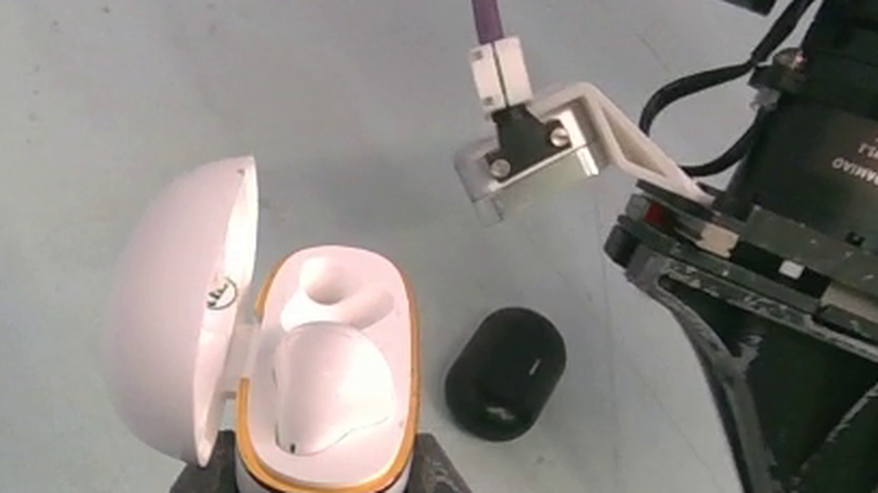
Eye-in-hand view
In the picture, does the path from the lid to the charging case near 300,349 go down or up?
down

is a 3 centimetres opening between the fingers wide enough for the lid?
yes

